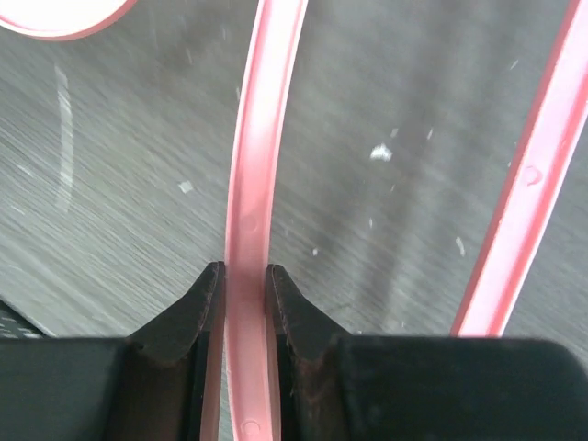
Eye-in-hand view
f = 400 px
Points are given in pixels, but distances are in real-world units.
point <157, 344> / point <423, 400> distance - 5.5cm
point <39, 40> distance from viewpoint - 20.9cm
3D dist point <100, 324> to point <133, 211> - 6.6cm
depth reading for point <423, 400> - 3.2cm
